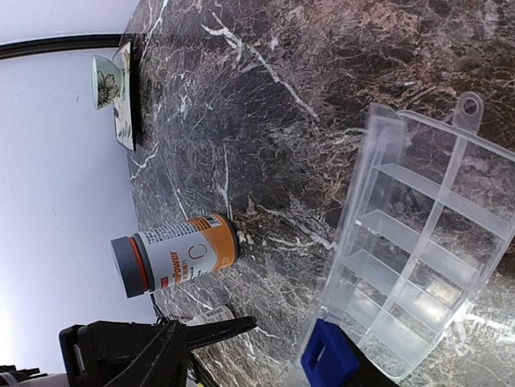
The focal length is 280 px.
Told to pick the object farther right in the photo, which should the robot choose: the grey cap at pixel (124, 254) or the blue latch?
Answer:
the blue latch
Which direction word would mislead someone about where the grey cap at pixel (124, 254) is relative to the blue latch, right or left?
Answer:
right
